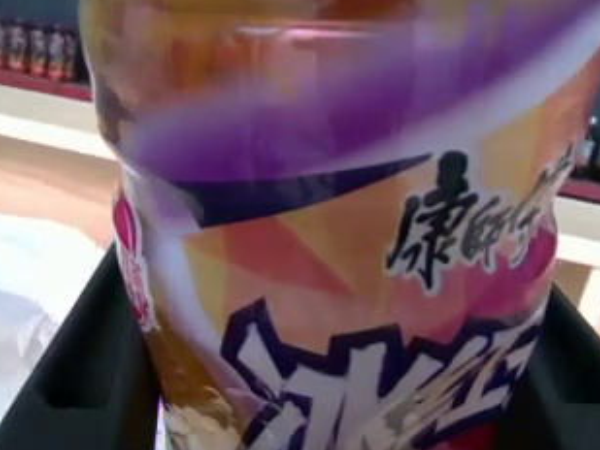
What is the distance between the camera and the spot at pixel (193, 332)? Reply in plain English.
That's 7.4 cm.
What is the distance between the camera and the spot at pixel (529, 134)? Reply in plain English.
That's 6.4 cm.
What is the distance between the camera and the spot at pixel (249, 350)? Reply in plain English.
That's 7.2 cm.
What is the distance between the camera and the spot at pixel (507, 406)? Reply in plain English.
That's 9.0 cm.
